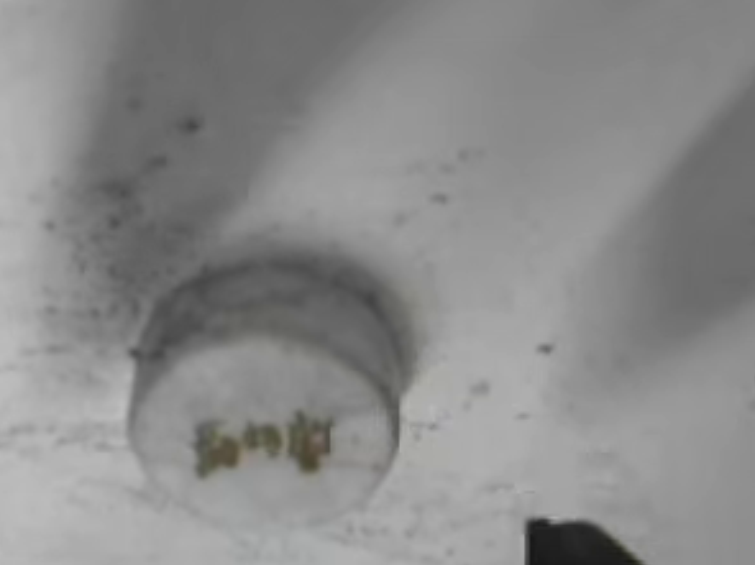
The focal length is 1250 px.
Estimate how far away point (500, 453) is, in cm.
14.6
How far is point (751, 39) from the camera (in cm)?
11.1
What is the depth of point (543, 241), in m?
0.126
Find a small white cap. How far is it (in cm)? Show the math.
Pixel: (270, 389)
Opposite edges: (131, 392), (403, 392)
Apparent size = 403 - 131 = 272 px
True size ~ 2.8 cm
Depth = focal length * true size / apparent size = 1250 * 2.8 / 272 = 12.9 cm
